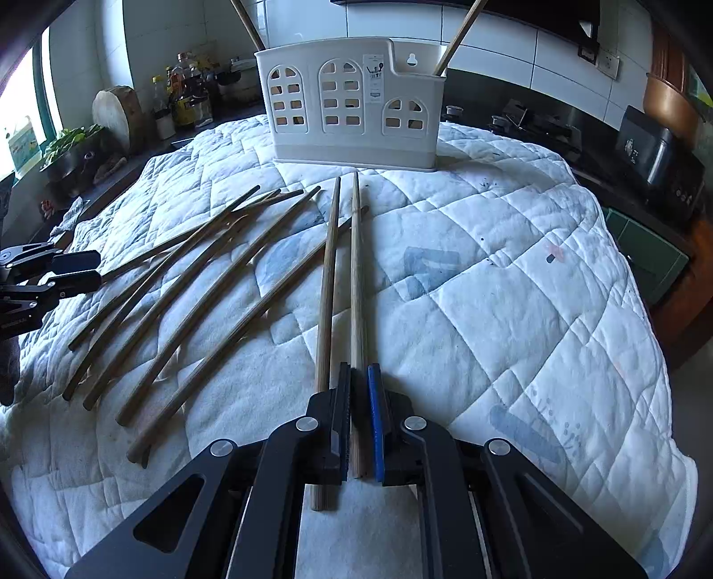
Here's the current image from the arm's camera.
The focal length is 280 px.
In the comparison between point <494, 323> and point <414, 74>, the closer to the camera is point <494, 323>.
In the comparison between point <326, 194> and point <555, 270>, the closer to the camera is point <555, 270>.
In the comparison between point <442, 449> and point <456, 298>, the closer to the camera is point <442, 449>.
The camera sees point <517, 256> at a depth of 6.9 in.
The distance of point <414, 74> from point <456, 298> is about 8.0 in.
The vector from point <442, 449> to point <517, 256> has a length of 6.4 in.
